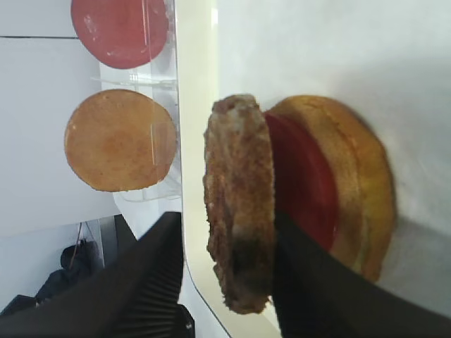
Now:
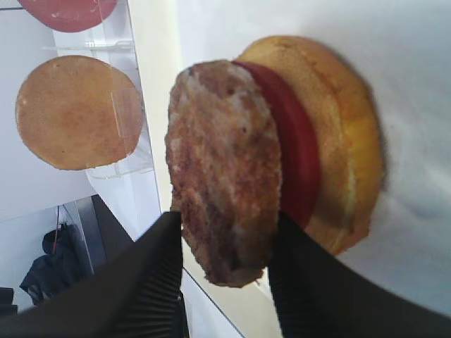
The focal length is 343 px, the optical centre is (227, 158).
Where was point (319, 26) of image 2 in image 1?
[344, 91]
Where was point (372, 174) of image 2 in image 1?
[384, 225]
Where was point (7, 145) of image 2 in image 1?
[43, 160]
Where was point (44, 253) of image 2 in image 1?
[60, 267]
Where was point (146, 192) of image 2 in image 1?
hidden
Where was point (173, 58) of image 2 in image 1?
[210, 99]
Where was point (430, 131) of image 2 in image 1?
[436, 192]
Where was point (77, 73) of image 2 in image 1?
[123, 105]
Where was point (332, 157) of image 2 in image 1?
[348, 206]
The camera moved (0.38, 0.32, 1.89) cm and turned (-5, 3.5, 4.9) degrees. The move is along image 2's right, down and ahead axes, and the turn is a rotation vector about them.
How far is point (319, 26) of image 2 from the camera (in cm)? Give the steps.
In image 1: (344, 91)
Lens distortion: small
With the camera's turn undone = (344, 91) rotated by (5, -3.5, -4.9) degrees = (316, 52)
Shift in y = 52 − 26 = 26 px
Pixels from centre = 52 − 158 = -106 px
Depth = (focal length × move down − pixels from centre × move ahead) / shift = (343 × 0.32 − (-106) × 1.89) / 26 = (109.76 − (-200.34)) / 26 = 310.1 / 26 = 11.9 cm
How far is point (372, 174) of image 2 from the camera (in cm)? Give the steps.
In image 1: (384, 225)
Lens distortion: small
With the camera's turn undone = (384, 225) rotated by (5, -3.5, -4.9) degrees = (361, 181)
Shift in x = 361 − 372 = -11 px
Pixels from centre = 361 − 227 = 134 px
Depth = (focal length × move right − pixels from centre × move ahead) / shift = (343 × 0.38 − 134 × 1.89) / (-11) = (130.34 − 253.26) / (-11) = -122.92 / (-11) = 11.2 cm
